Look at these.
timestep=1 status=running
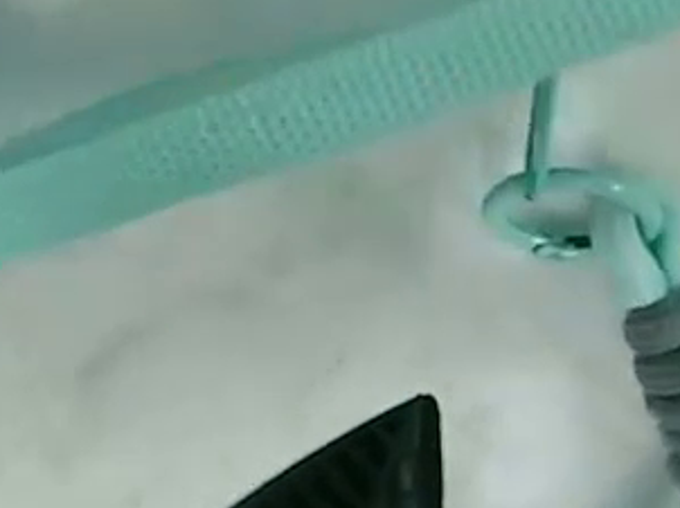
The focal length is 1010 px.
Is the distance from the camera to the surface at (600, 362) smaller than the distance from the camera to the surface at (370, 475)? nope
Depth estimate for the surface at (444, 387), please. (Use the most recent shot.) 6.2 in
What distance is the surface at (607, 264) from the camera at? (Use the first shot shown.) 5.7 in
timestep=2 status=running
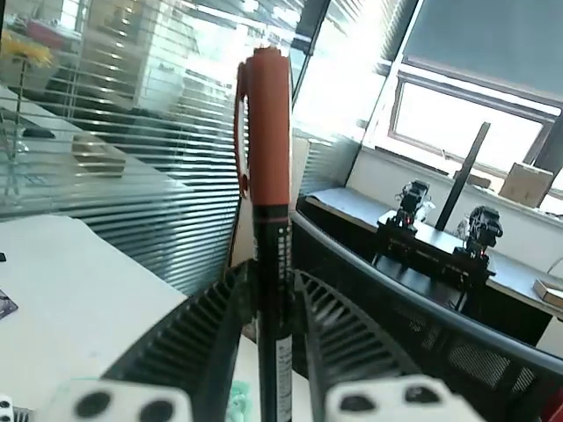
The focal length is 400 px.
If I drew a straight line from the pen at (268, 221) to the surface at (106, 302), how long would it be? 23.7 in
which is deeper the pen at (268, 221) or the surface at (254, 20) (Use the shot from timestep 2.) the surface at (254, 20)
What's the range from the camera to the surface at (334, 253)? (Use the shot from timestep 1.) 5.9 in
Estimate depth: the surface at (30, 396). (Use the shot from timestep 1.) 6.3 in
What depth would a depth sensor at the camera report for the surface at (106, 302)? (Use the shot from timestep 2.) 24.7 in
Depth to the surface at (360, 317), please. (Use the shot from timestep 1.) 6.0 in
